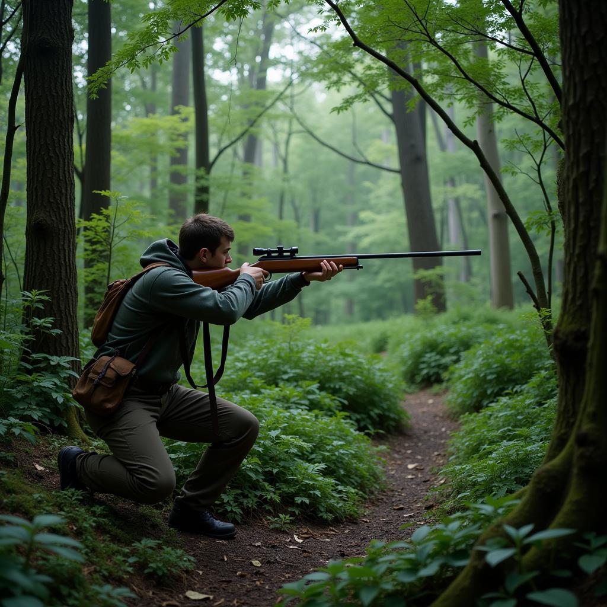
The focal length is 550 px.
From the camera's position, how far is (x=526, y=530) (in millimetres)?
2102

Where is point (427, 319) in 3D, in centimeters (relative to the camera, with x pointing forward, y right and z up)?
(1312, 297, -39)

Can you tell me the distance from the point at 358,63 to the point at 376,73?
6.84ft

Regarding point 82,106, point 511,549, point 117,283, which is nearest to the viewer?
point 511,549

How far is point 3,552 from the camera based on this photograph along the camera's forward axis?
208 centimetres

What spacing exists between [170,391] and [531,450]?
8.43ft

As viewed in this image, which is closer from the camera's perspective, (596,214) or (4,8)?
(596,214)

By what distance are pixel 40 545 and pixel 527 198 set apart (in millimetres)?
26597

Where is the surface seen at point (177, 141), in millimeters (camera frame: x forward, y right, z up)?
(13273, -3049, 3924)

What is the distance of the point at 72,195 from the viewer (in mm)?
4648

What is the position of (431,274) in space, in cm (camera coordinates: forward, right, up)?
(1327, 311, 71)

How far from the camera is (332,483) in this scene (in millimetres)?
4535

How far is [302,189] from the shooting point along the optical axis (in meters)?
29.9

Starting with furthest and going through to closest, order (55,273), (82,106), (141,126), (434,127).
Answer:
(434,127), (82,106), (141,126), (55,273)

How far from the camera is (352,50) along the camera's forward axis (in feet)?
30.3

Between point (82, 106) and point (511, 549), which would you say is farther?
point (82, 106)

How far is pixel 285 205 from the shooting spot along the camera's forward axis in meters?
37.5

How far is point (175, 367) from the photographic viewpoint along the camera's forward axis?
3.66m

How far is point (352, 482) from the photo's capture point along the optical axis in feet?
16.3

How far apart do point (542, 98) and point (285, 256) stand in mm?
3345

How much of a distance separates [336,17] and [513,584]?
15.8ft

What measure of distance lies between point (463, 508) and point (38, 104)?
14.8 feet

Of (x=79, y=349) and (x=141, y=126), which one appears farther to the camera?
(x=141, y=126)
